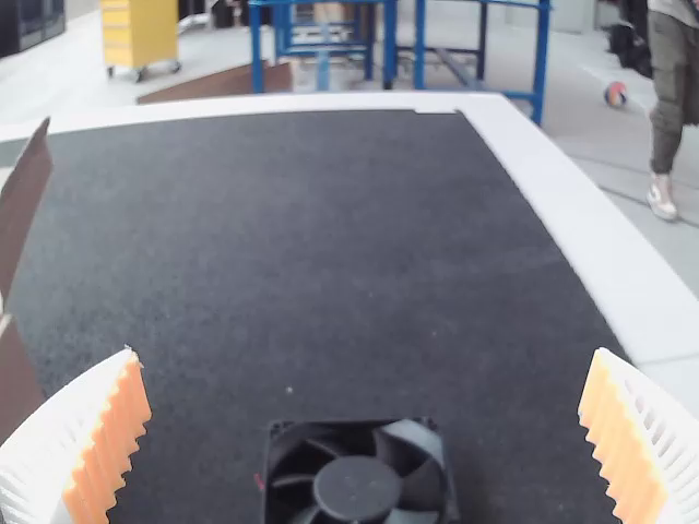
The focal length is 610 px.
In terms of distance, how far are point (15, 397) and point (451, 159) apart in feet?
1.56

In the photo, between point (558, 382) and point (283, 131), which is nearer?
point (558, 382)

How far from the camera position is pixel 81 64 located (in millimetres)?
3463

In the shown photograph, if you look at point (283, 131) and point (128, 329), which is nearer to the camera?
point (128, 329)

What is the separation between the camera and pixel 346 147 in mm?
627

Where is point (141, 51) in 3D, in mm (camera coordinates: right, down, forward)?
(-1178, -1218, 2873)

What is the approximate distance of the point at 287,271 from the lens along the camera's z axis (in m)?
0.44

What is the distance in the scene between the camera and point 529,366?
1.204ft

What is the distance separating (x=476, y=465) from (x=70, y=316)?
29.0 centimetres

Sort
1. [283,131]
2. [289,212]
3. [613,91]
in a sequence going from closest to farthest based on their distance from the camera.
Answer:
1. [289,212]
2. [283,131]
3. [613,91]

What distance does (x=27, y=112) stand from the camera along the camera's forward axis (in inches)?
107.72

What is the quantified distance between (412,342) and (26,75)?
160.75 inches

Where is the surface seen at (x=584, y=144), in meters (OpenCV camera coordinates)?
(1.102, -0.634, 2.679)

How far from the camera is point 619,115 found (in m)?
3.14

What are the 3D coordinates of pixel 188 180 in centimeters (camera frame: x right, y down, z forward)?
(-16.2, -9.1, 55.2)

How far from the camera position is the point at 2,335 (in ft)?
0.98

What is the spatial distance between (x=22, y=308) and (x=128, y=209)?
0.501 feet

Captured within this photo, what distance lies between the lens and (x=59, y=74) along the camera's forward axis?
3295mm

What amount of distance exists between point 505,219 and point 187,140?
0.36 m

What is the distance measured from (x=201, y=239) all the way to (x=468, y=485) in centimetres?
28.8

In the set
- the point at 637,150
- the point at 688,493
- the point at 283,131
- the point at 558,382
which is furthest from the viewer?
the point at 637,150

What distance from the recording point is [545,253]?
47.4cm

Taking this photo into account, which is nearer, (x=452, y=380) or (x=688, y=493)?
(x=688, y=493)
